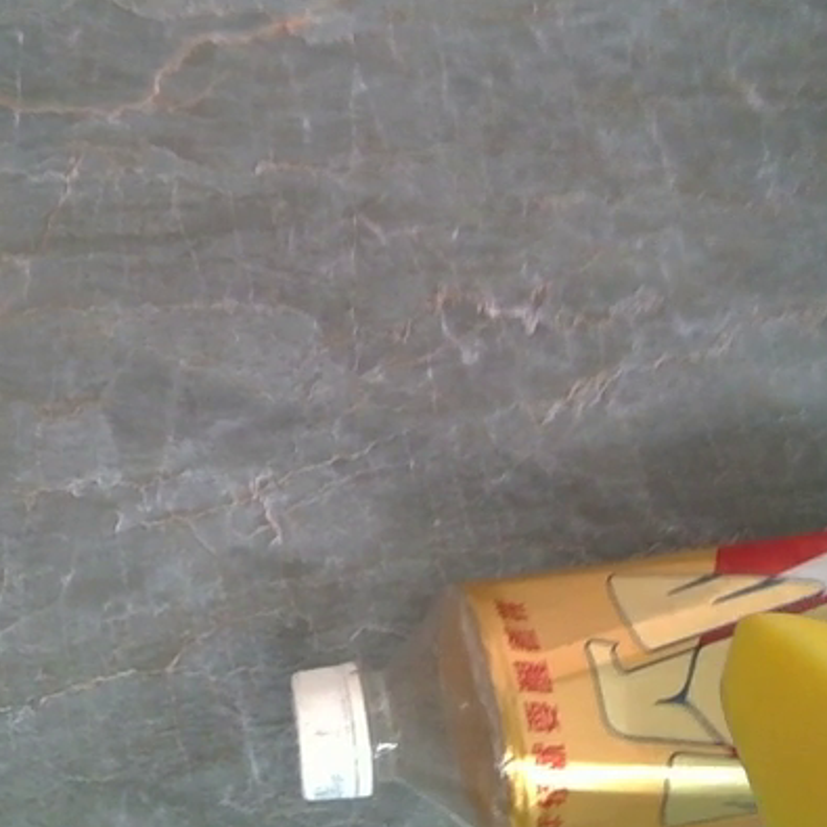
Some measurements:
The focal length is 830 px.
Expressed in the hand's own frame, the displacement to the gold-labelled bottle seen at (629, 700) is 7.0cm to the right, 7.8cm down and 6.1cm forward.
